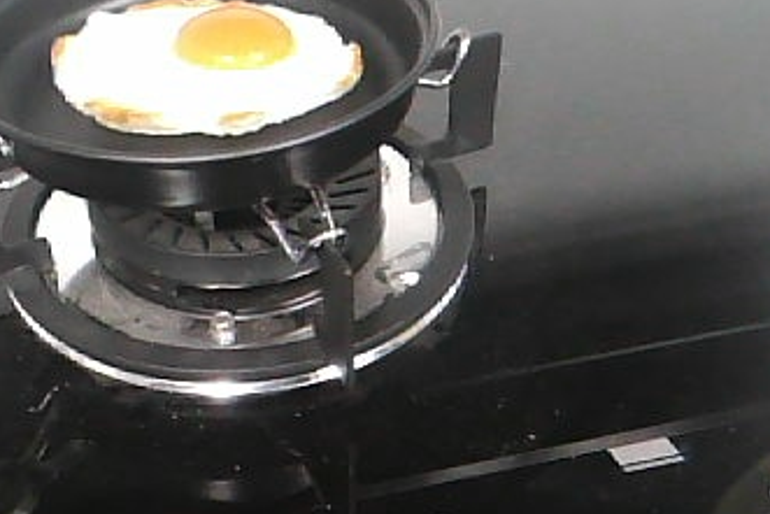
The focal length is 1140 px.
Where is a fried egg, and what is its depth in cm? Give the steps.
Location: (175, 63)
Endpoints: (52, 61), (361, 70)
Span in the image = sqrt((361 - 52)^2 + (70 - 61)^2) = 309 px
Physical span ≈ 10.8 cm
Distance = focal length * physical span / span in the image = 1140 * 10.8 / 309 = 39.8 cm
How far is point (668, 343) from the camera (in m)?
0.397
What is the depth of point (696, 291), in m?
0.415
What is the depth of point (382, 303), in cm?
39.8
